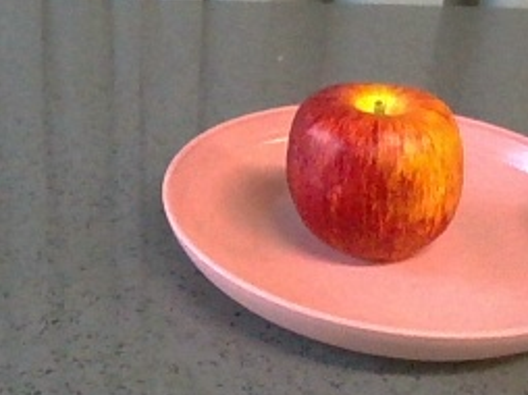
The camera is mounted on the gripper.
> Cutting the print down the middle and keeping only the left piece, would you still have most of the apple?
No.
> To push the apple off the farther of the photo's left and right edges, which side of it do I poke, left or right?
Right.
